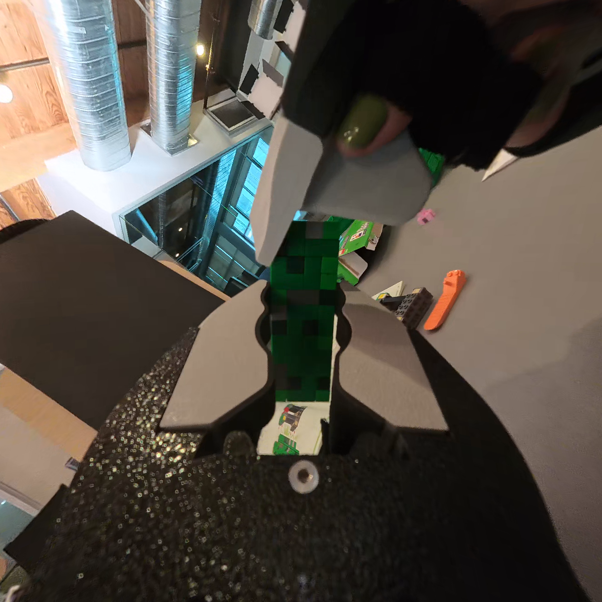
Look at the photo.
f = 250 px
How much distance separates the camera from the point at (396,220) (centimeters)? approx. 9.4 centimeters
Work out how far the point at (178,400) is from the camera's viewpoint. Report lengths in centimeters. approx. 6.8 centimeters
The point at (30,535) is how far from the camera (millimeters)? approx. 1731 millimeters
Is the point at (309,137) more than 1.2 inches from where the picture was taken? yes
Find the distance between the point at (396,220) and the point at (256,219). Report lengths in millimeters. approx. 55 millimeters
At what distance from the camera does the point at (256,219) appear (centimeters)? approx. 10.2 centimeters
